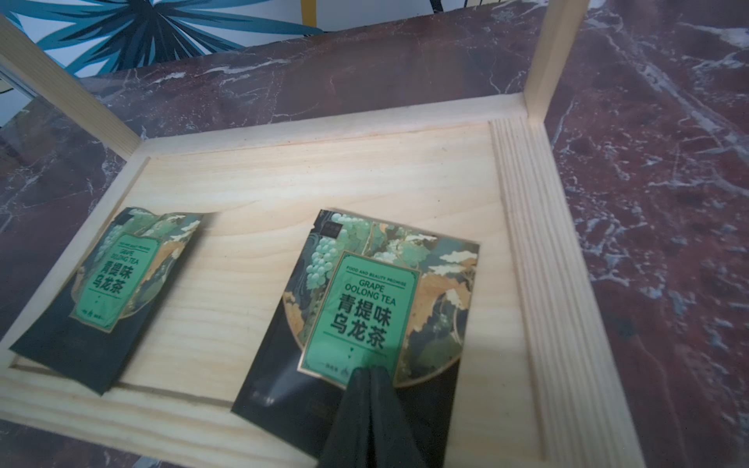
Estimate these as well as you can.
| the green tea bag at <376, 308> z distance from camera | 109 millimetres |
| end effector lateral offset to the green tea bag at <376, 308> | 3 millimetres to the right |
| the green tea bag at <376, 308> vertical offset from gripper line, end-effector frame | 12 millimetres up |
